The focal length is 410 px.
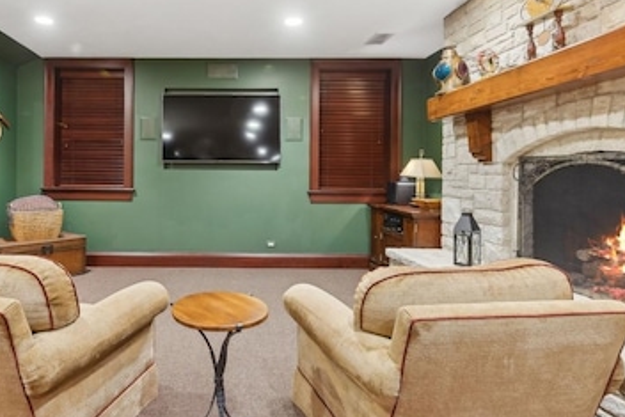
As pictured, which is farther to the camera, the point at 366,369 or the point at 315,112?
the point at 315,112

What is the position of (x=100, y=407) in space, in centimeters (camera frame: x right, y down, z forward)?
(-88, 81, 160)

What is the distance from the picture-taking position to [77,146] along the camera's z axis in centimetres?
452

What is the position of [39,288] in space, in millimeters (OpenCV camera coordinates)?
(-930, 274, 1252)

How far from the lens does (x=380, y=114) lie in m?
5.28

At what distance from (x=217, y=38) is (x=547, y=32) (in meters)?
2.70

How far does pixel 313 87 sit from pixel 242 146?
1119 millimetres

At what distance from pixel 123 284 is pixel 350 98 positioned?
11.3 feet

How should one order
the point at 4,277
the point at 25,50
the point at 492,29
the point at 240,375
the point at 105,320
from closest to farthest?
1. the point at 4,277
2. the point at 105,320
3. the point at 240,375
4. the point at 492,29
5. the point at 25,50

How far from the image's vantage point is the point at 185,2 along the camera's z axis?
9.92 feet

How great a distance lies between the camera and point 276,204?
16.6ft

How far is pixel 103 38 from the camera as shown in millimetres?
3677

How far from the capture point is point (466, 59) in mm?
3522

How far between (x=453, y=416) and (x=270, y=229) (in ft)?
12.3

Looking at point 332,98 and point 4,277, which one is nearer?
point 4,277

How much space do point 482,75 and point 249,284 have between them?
2.78 m

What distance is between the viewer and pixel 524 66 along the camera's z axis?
8.71ft

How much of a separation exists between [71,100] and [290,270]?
3.40m

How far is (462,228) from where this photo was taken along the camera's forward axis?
3.34 meters

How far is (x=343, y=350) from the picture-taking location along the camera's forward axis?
1502 millimetres

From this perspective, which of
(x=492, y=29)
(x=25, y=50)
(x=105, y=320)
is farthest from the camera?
(x=25, y=50)

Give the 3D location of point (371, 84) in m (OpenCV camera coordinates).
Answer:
(0.65, -1.56, 5.23)

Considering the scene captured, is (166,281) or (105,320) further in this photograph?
(166,281)
